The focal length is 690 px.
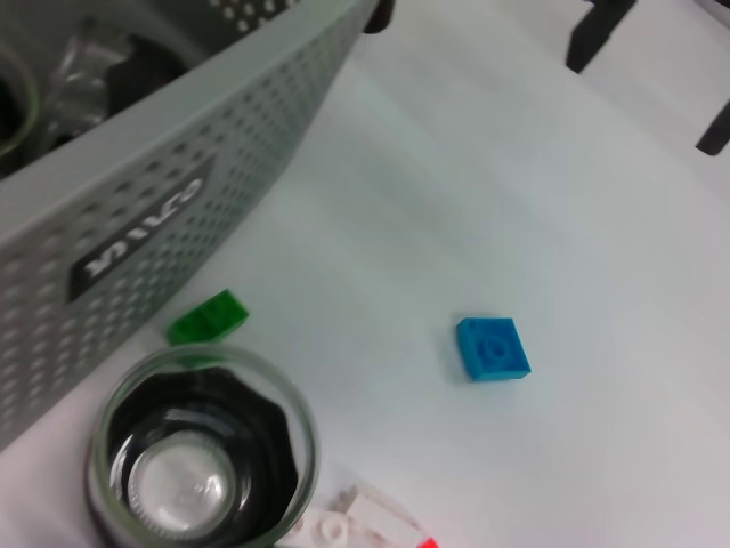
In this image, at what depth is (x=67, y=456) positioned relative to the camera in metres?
0.26

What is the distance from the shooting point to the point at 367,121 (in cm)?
42.7

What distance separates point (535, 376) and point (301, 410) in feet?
0.55

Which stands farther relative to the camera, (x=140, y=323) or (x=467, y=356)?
(x=467, y=356)

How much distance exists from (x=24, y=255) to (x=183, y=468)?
0.14 meters

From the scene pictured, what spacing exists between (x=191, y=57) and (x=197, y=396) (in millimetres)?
205

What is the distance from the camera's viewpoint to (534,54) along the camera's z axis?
552mm

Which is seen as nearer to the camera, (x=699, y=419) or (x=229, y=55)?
(x=229, y=55)

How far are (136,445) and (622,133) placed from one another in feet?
1.44

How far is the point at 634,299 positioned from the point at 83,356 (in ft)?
1.11

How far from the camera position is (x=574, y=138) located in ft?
1.68

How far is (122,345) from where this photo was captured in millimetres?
289

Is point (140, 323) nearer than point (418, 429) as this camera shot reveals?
Yes

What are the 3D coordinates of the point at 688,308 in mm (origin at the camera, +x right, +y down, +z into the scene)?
(217, 20, 460)

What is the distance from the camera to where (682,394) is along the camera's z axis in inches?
16.24

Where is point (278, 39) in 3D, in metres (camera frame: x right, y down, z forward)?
(-0.020, -0.062, 0.181)

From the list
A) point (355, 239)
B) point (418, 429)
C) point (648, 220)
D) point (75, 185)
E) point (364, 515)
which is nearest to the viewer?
point (75, 185)

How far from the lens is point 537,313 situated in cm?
39.9

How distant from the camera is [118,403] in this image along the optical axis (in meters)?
0.23

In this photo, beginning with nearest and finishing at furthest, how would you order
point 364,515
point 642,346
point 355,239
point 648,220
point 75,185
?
point 75,185 → point 364,515 → point 355,239 → point 642,346 → point 648,220

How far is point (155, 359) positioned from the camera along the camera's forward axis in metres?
0.24

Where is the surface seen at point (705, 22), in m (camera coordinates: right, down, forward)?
(0.365, -0.269, 0.734)

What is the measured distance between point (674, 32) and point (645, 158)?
22.9cm
